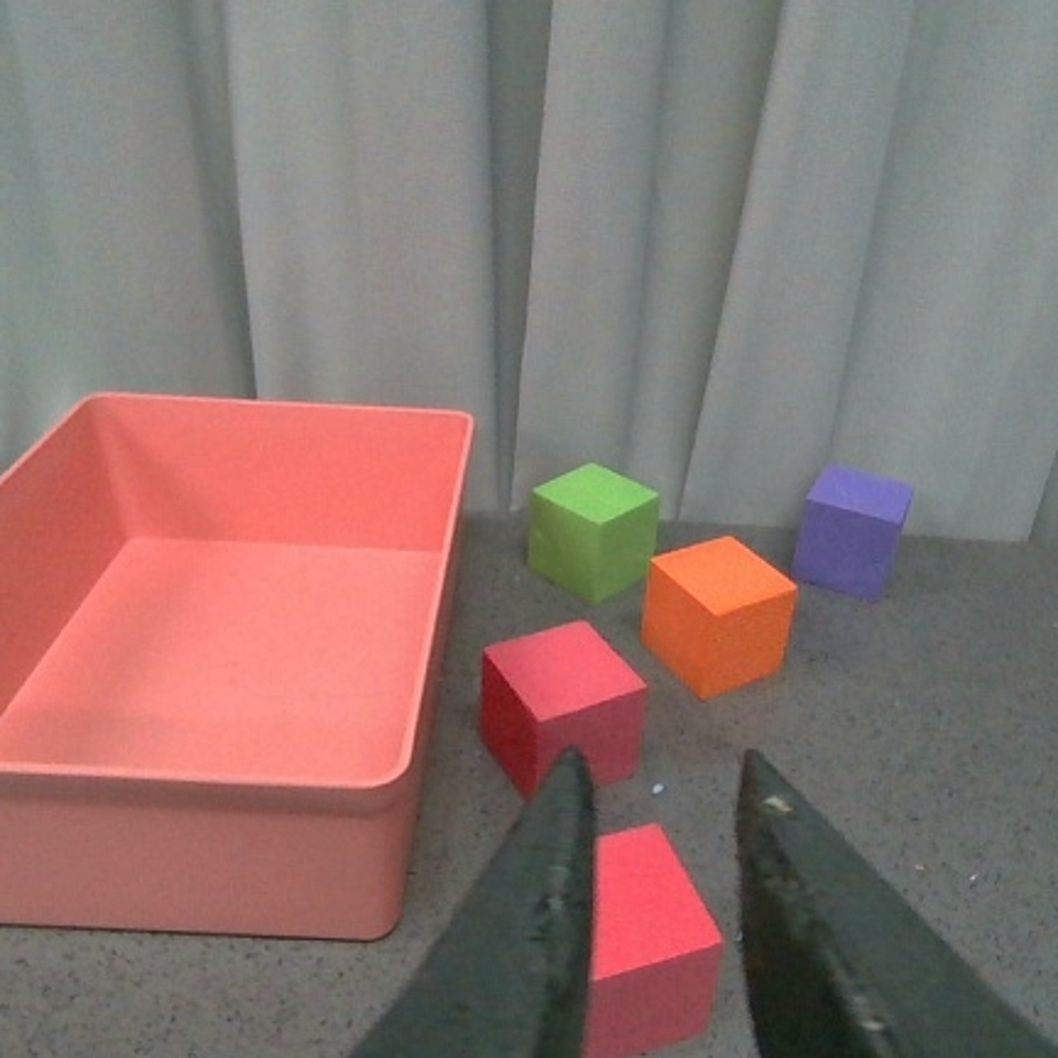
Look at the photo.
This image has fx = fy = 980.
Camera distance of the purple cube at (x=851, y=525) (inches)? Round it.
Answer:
Around 25 in.
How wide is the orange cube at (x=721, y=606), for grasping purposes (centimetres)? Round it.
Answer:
Around 10 cm.
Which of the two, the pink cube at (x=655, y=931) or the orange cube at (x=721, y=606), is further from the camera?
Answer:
The orange cube.
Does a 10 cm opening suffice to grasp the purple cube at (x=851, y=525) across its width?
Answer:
Yep.
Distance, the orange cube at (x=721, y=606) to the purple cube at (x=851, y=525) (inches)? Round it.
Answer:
Around 6 in.
